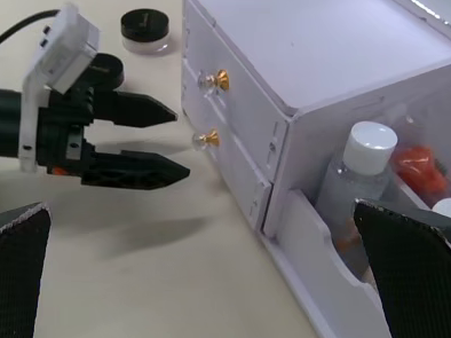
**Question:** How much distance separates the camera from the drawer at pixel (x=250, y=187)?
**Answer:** 30.5cm

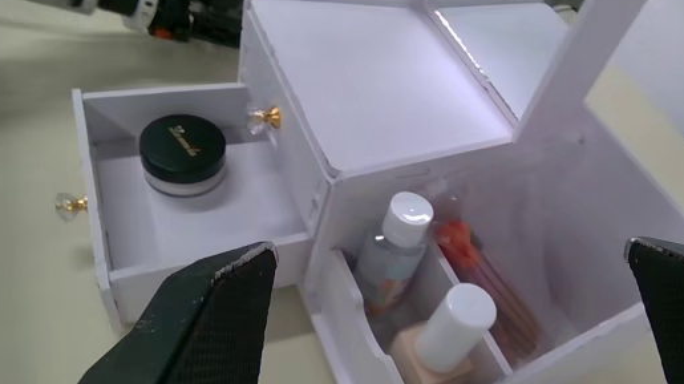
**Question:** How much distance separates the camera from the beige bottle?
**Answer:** 25.1cm

